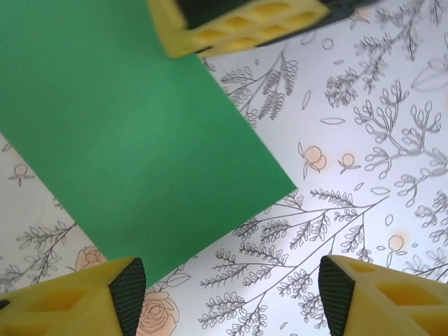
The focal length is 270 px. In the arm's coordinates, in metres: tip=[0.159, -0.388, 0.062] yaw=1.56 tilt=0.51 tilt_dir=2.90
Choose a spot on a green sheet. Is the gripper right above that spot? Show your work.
Green sheet: pixel (128, 131)
Going straight down, the gripper lands at: (219, 238)
Gap right in the picture ≈ -0.041 m
Gap up in the picture ≈ 0.053 m
Picture right, in the arm's axes = (cos(yaw), sin(yaw)) = (cos(1.56), sin(1.56)) = (0.011, 1.000)
Picture up, in the arm's axes = (-sin(yaw), cos(yaw)) = (-1.000, 0.011)
Move = gap right · picture right + gap up · picture up = -0.041 · (0.011, 1.000) + 0.053 · (-1.000, 0.011) = (-0.053, -0.040) m
Target = tip + move = (0.159, -0.388) + (-0.053, -0.040) = (0.106, -0.428) m
Length of the move = √((-0.053)² + (-0.040)²) = 0.066 m
Lined up (within 0.02 m)? 0.066 ≥ 0.02, so no
